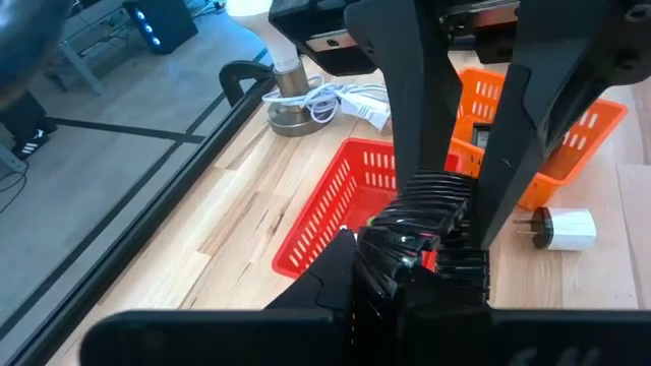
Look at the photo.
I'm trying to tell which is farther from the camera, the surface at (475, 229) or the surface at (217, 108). the surface at (217, 108)
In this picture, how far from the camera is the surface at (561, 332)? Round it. about 4 cm
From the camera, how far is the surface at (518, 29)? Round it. about 9 cm
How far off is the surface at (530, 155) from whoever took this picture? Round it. about 9 cm
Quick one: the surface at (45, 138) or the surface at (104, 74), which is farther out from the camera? the surface at (104, 74)
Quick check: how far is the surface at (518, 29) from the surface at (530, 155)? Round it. about 3 cm
